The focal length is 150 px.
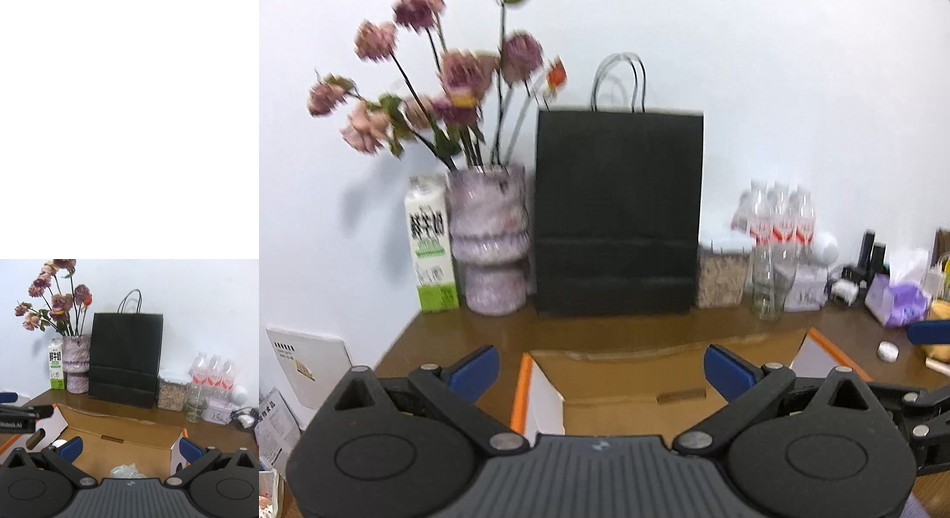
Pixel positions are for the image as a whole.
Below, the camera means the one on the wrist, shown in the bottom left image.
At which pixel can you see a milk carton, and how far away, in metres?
(56, 366), 0.600 metres

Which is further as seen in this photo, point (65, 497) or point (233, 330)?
point (233, 330)

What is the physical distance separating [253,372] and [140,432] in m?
0.558

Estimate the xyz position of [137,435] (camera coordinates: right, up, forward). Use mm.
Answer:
(19, -111, 335)

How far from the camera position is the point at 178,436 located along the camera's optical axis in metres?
0.312

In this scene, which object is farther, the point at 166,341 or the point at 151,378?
the point at 166,341

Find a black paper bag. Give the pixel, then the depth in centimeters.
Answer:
(125, 359), 50.0 centimeters

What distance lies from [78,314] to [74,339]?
3.83 inches

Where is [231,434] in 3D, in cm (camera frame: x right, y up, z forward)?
(34.0, -14.3, 39.2)

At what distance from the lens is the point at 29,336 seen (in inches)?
27.79

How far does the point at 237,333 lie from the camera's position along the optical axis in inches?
17.65

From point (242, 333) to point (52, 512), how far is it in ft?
2.248

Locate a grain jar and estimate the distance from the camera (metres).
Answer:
(171,392), 0.497 metres

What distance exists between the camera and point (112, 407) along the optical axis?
1.694ft

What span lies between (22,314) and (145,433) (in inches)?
27.05

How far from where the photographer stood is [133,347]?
479 mm

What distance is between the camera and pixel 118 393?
1.772 feet

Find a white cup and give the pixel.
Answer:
(60, 442)

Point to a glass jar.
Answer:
(196, 406)

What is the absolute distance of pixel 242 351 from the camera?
0.463 metres

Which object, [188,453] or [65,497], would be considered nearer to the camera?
[65,497]

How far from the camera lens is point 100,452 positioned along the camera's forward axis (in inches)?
12.29

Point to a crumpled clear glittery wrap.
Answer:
(126, 470)
